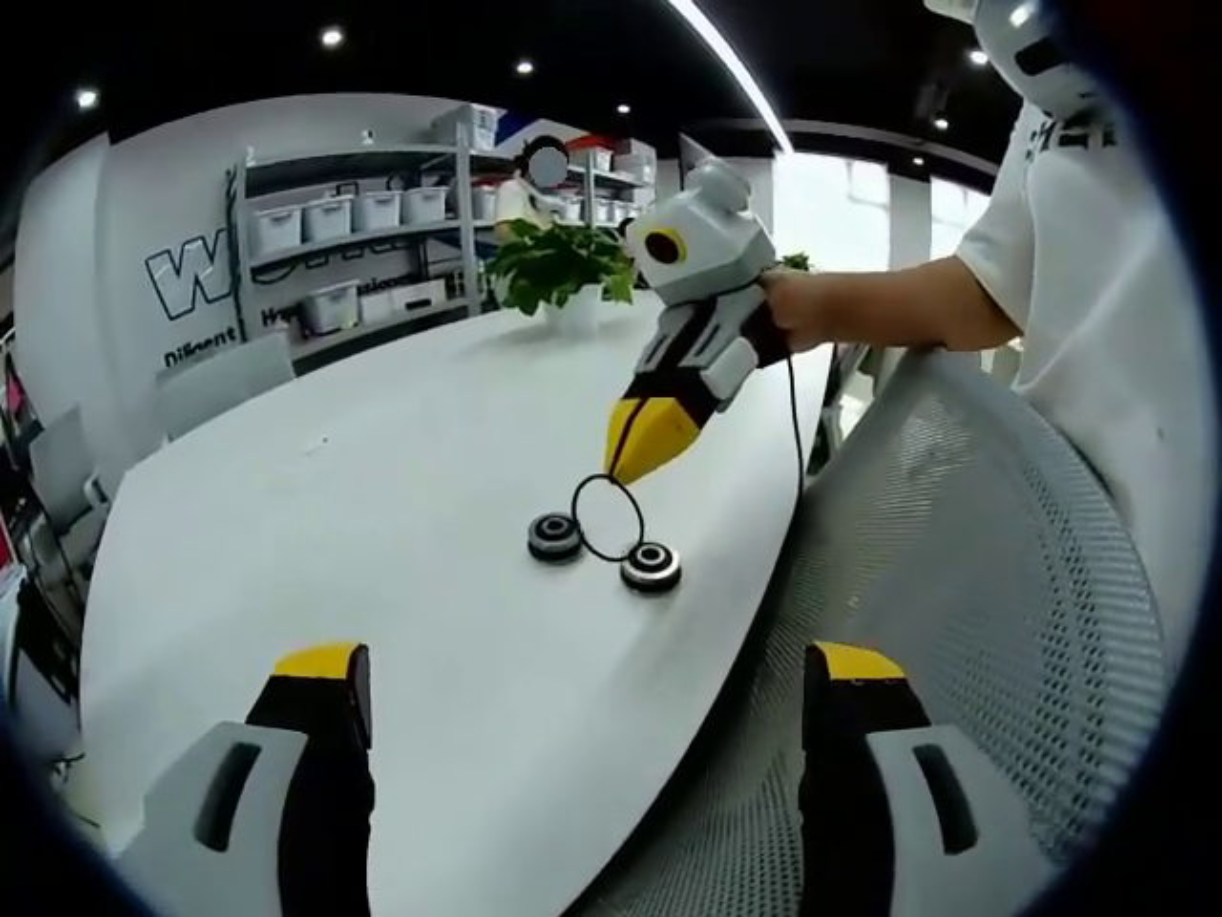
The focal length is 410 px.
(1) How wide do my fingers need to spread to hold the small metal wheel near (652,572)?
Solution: 0.040 metres
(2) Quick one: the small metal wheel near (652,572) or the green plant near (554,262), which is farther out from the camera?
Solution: the green plant
